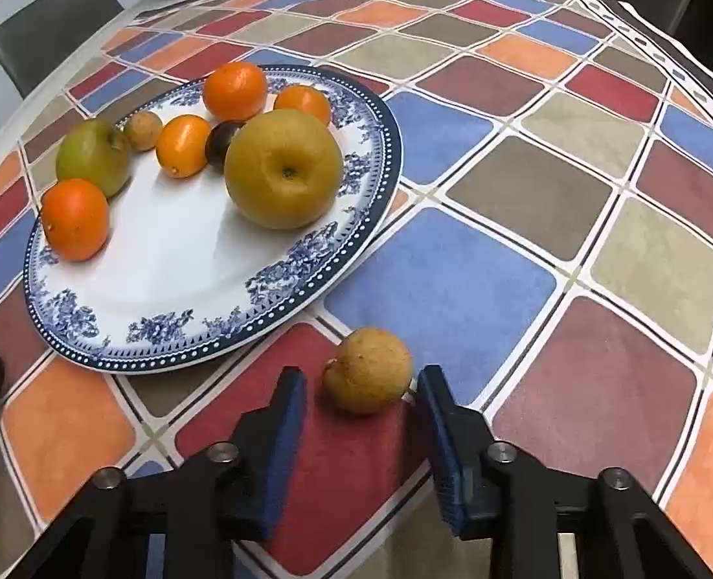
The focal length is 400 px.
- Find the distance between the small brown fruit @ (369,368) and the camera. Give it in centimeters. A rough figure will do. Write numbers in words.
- Eleven centimetres.
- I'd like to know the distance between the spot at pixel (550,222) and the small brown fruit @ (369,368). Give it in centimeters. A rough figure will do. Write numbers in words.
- Eleven centimetres.
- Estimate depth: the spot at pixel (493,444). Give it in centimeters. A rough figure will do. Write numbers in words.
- Eight centimetres.
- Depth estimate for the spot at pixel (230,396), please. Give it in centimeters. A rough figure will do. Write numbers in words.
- Thirteen centimetres.
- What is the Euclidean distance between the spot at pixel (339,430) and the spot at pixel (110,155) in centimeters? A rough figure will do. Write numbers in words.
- Eighteen centimetres.
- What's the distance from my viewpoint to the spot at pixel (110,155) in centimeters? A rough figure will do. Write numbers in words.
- Eighteen centimetres.
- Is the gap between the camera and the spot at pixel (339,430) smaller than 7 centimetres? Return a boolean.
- False
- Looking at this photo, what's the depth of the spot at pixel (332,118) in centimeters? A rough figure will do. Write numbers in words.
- Twenty centimetres.
